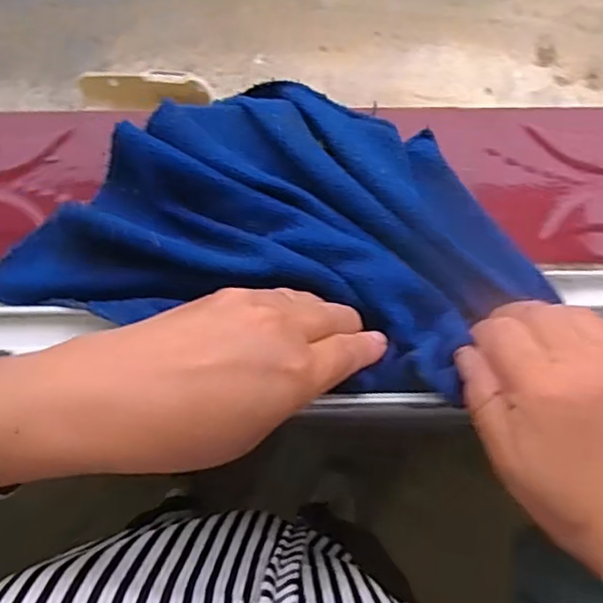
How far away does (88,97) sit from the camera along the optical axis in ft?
4.405

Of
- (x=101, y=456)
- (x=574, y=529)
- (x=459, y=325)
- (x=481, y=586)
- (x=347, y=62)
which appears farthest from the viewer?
(x=347, y=62)

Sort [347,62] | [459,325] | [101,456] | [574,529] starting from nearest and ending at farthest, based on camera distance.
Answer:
[101,456]
[574,529]
[459,325]
[347,62]

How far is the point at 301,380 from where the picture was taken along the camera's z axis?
0.259 m

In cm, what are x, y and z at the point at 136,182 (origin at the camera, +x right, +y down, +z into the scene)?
(-9.5, -6.8, 34.9)

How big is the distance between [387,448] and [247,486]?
0.267 metres

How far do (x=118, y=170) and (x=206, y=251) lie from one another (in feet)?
0.244

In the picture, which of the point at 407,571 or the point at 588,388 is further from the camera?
the point at 407,571

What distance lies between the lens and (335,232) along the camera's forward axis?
1.106ft

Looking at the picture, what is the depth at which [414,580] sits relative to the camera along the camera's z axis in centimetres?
114.4

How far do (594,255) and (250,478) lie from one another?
36.82 inches

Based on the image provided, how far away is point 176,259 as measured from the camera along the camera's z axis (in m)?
0.328

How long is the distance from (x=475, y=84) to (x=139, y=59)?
2.660 feet

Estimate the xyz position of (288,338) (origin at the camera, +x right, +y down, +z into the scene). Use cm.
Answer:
(-0.6, 1.5, 25.9)

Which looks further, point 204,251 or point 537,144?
point 537,144

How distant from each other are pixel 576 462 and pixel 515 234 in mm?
138

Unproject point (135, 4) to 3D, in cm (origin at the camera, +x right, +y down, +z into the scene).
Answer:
(-39.8, -71.0, 142.1)

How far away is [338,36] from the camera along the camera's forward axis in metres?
1.462

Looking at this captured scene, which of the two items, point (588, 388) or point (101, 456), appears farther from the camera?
point (588, 388)

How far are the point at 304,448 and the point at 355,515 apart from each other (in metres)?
0.154

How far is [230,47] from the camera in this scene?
1451 millimetres

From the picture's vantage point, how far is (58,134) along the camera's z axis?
0.364 metres

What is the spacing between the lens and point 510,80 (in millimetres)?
1478
